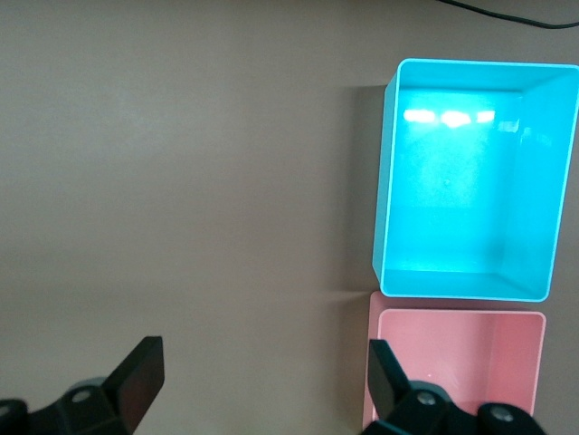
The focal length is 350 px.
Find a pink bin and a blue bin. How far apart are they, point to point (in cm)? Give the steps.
Pink bin: at (479, 353), depth ≈ 60.2 cm
Blue bin: at (477, 133), depth ≈ 55.9 cm
Offset in the image plane ≈ 37.2 cm
Depth offset = 60.2 − 55.9 = 4.3 cm
Straight-line distance = √(offset in the image plane² + depth offset²) = √(37.2² + 4.3²) = 37.4 cm
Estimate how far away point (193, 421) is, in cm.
62.8
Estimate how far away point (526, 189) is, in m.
0.54
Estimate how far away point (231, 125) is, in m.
0.56
